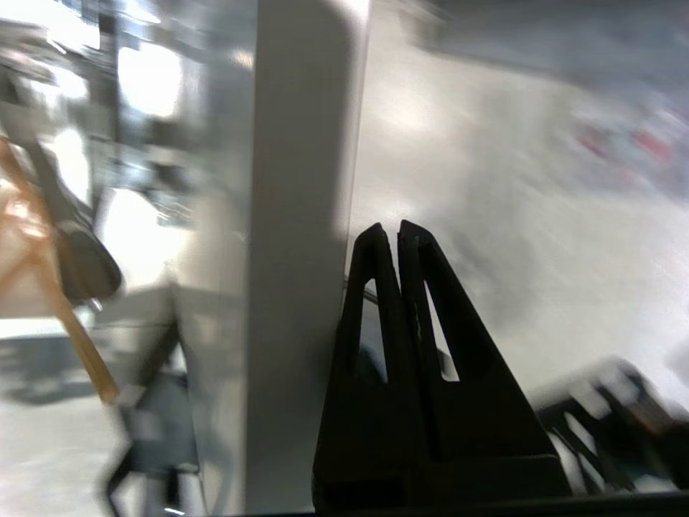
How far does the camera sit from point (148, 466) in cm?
67.1

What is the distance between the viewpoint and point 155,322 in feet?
2.789

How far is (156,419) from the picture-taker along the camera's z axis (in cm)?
65.1

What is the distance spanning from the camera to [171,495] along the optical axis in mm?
681

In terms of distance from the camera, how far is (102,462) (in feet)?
2.939

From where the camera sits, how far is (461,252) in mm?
1033
